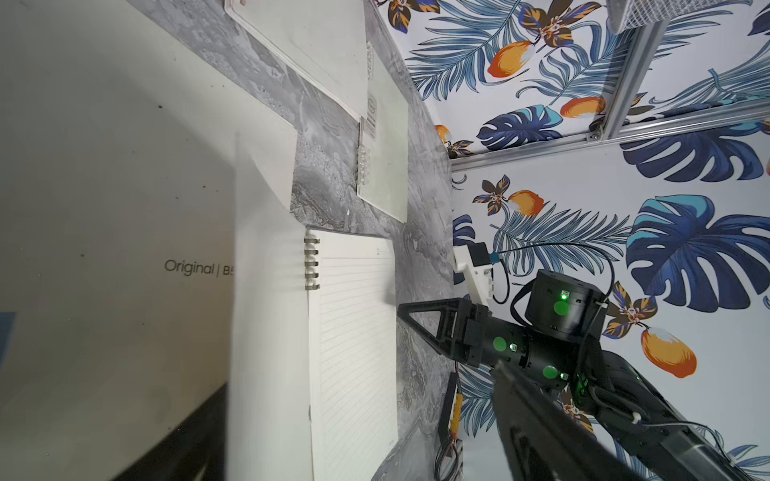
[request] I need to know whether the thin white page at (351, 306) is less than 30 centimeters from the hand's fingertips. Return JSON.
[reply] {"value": true}
